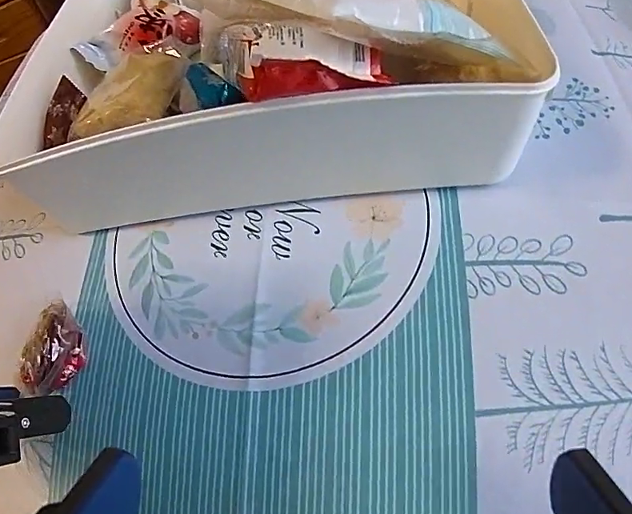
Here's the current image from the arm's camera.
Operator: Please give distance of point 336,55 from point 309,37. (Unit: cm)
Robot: 1.4 cm
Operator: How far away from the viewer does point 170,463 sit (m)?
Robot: 0.222 m
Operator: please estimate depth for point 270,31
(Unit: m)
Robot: 0.189 m
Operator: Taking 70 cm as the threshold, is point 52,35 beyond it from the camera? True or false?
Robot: false
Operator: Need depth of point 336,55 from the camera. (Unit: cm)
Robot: 18.9 cm
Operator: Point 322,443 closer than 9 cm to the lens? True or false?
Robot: false
